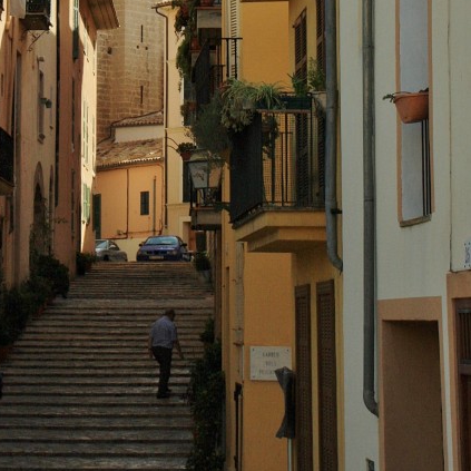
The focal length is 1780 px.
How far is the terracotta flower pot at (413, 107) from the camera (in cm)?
1042.2
